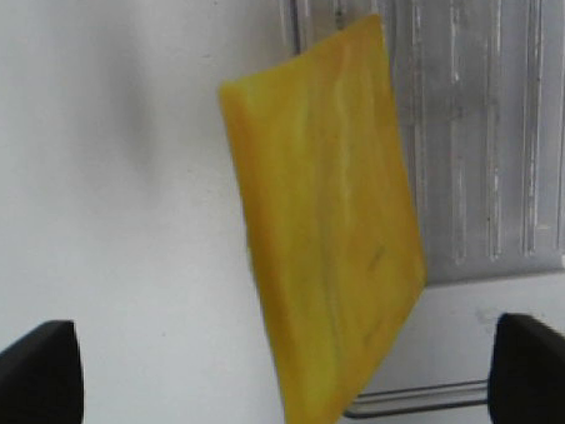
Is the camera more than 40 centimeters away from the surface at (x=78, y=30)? no
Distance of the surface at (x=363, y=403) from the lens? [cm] 22.0 centimeters
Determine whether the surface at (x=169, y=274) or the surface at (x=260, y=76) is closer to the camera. the surface at (x=260, y=76)
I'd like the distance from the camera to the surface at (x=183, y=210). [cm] 19.2 centimeters
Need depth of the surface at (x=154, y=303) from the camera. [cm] 20.2 centimeters
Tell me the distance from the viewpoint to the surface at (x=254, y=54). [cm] 17.6 centimeters
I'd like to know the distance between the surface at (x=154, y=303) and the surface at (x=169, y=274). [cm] 1.2 centimeters
